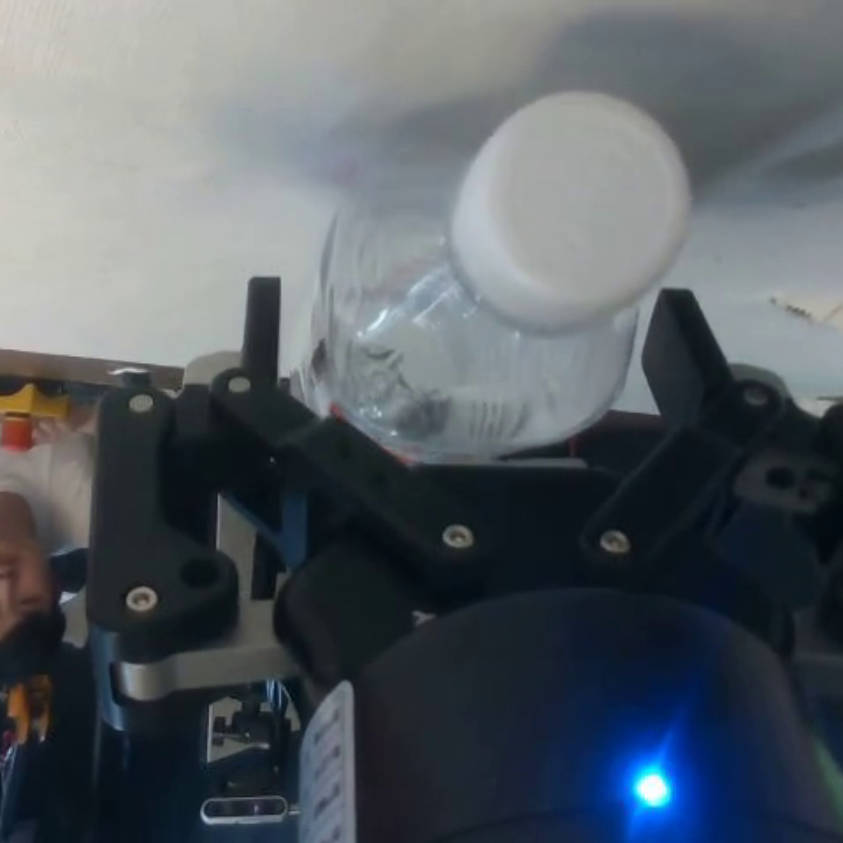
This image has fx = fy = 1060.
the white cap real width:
3.4 cm
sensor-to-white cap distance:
15.1 cm
